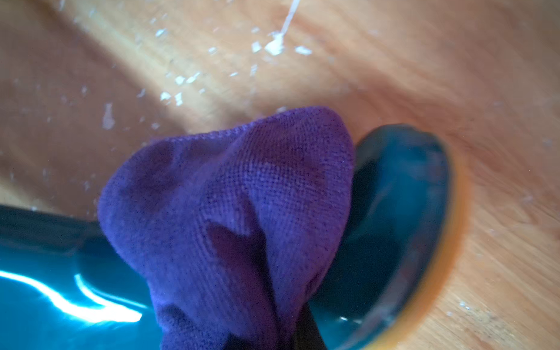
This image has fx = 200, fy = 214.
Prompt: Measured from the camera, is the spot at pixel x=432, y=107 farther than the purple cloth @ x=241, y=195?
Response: Yes

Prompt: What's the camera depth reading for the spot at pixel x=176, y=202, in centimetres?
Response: Approx. 7.2 centimeters

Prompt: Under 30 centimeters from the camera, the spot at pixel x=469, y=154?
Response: Yes

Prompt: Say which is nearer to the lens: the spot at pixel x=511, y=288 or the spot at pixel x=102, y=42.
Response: The spot at pixel x=102, y=42

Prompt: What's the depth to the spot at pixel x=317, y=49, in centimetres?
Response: Approx. 15.1 centimeters

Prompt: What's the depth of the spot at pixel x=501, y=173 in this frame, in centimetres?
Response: Approx. 16.9 centimeters

